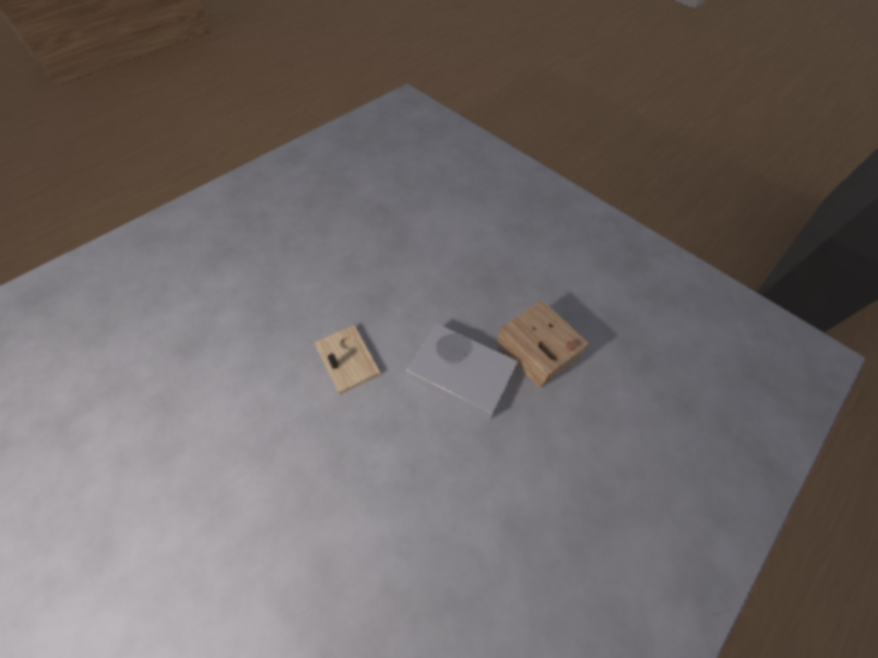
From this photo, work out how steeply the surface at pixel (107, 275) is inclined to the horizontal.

0°

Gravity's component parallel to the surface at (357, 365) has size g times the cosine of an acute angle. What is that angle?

90°

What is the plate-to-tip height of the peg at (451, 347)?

0.6 cm

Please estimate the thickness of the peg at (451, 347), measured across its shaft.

3.5 cm

